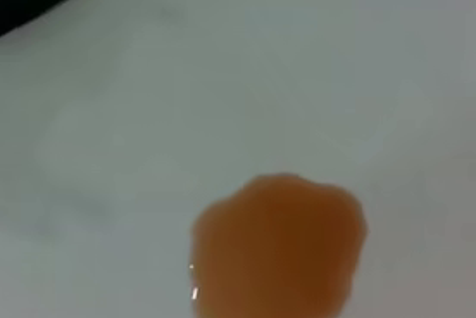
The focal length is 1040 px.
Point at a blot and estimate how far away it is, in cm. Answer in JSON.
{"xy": [278, 244], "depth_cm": 28.7}
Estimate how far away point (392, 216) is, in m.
0.287
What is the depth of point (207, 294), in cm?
28.4
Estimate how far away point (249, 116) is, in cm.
31.1
